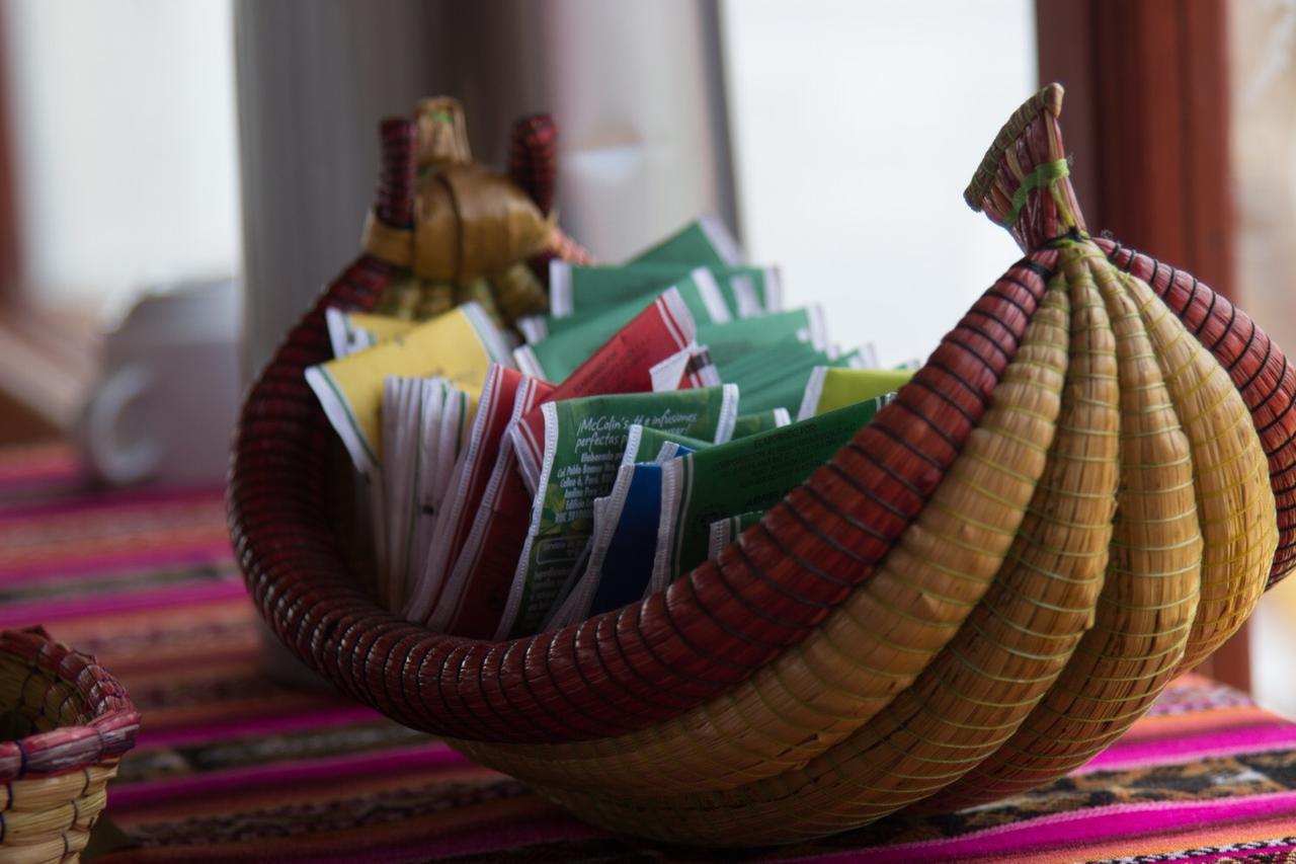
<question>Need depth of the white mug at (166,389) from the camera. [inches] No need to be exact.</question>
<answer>roughly 41 in</answer>
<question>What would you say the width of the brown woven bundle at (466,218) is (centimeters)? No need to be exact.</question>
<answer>roughly 6 cm</answer>
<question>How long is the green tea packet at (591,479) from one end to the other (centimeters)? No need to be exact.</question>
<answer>roughly 7 cm</answer>
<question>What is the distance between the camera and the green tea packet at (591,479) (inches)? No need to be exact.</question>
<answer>roughly 19 in</answer>
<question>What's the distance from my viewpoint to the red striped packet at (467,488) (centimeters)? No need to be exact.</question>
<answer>roughly 51 cm</answer>
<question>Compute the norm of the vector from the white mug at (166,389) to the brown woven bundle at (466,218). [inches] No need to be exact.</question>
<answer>roughly 19 in</answer>
